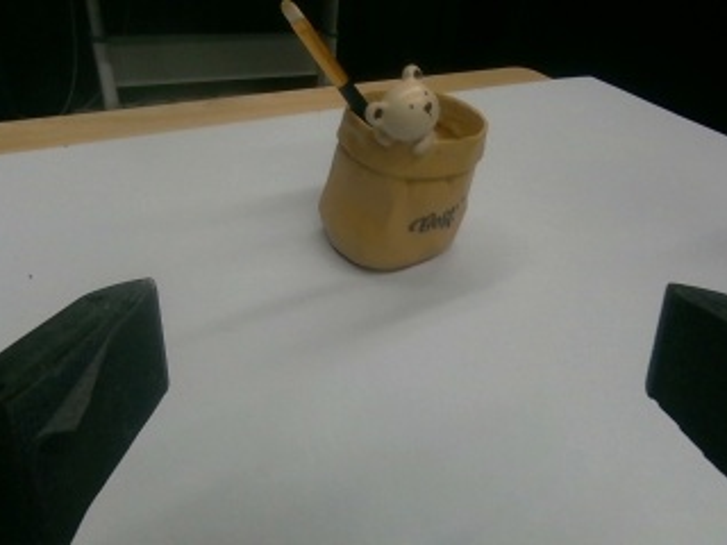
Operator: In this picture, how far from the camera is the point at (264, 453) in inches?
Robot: The depth is 7.3in.
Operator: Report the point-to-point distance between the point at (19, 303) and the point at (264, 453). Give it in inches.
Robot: That's roughly 5.5in.
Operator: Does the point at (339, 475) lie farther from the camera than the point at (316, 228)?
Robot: no
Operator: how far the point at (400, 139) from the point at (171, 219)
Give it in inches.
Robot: Around 5.9in.
